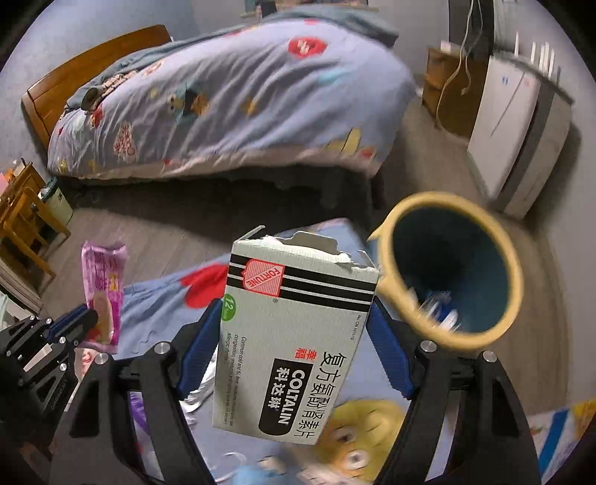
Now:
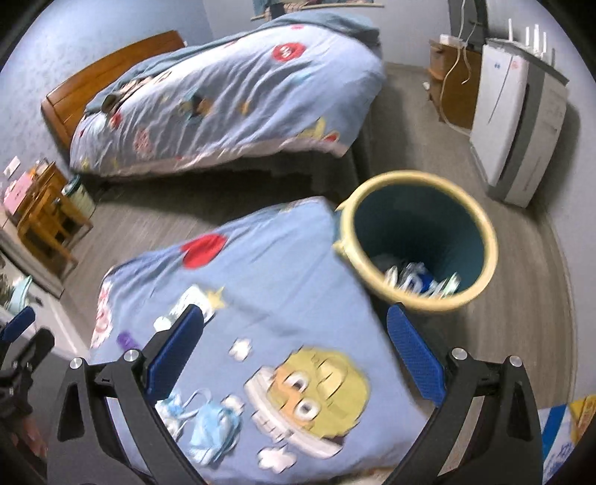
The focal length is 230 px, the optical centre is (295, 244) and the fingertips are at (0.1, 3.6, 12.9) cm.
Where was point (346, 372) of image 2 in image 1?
[396, 418]
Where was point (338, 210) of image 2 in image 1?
[372, 238]
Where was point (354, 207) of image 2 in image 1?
[391, 234]
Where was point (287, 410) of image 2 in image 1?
[336, 463]
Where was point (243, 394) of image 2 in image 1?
[285, 455]
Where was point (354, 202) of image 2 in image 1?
[391, 228]
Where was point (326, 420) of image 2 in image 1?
[375, 465]
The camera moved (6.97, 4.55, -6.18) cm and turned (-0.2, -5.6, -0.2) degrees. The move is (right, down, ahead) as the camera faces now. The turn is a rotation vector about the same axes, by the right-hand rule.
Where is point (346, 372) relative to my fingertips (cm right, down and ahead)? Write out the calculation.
Same point in image 1: (396, 418)
Lens distortion: too large to triangulate
Depth ≈ 23.4 cm
Right of the camera ≈ 6.1 cm
Down from the camera ≈ 15.0 cm
Offset = (right, down, depth) - fingertips = (6.1, 15.0, 23.4) - (0.1, 3.6, 12.9) = (6.0, 11.4, 10.5) cm
Between the fingers? no
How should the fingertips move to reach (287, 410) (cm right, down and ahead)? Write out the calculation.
Same point in image 1: (336, 463)
Lens distortion: too large to triangulate
Depth ≈ 21.8 cm
Right of the camera ≈ -0.9 cm
Down from the camera ≈ 19.5 cm
Offset = (right, down, depth) - fingertips = (-0.9, 19.5, 21.8) - (0.1, 3.6, 12.9) = (-1.0, 15.9, 8.9) cm
Between the fingers? no
